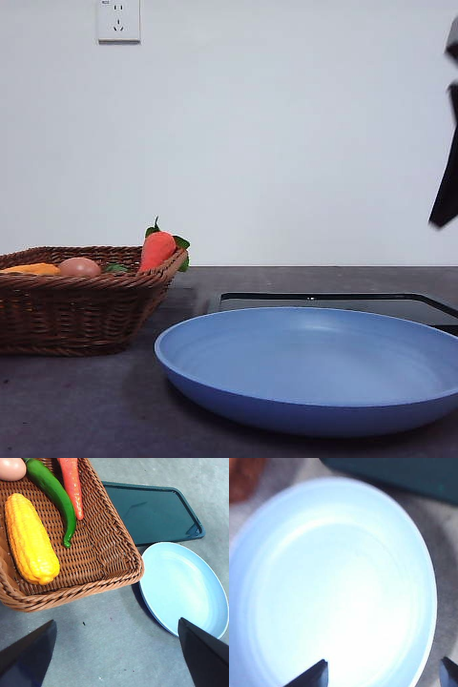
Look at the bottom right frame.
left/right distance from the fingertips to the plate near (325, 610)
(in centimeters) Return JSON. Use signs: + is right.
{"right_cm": -4.9}

